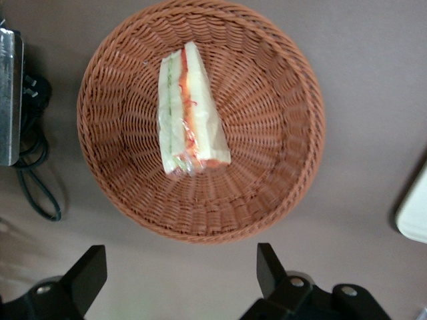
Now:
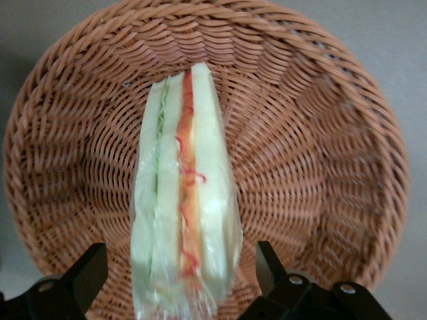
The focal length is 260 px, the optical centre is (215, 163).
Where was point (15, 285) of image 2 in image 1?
[81, 215]
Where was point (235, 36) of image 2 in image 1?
[208, 22]
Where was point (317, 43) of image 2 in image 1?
[255, 21]
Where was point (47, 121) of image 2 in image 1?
[100, 89]
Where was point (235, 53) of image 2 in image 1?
[210, 33]
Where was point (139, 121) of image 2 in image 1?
[156, 84]
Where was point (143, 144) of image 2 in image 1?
[161, 92]
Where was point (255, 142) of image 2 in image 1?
[231, 90]
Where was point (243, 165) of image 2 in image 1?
[225, 106]
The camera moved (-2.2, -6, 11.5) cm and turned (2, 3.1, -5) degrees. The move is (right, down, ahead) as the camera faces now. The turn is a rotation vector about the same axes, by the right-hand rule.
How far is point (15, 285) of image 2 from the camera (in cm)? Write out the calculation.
Same point in image 1: (81, 215)
Lens distortion: small
Without the rotation = (81, 215) rotated by (-2, -3.1, 5) degrees = (57, 213)
Disparity in y = 213 - 285 = -72 px
Pixels from centre = 213 - 163 = 50 px
Depth = (focal length × move down - pixels from centre × move ahead) / disparity = (260 × (-6) - 50 × 11.5) / (-72) = (-1560 - 575) / (-72) = -2135 / (-72) = 29.7 cm
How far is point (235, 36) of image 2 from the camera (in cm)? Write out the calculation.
Same point in image 1: (208, 22)
Lens distortion: small
Without the rotation = (208, 22) rotated by (-2, -3.1, 5) degrees = (206, 33)
Disparity in x = 206 - 235 = -29 px
Pixels from centre = 206 - 215 = -9 px
Depth = (focal length × move right - pixels from centre × move ahead) / disparity = (260 × (-2.2) - (-9) × 11.5) / (-29) = (-572 - (-103.5)) / (-29) = -468.5 / (-29) = 16.2 cm
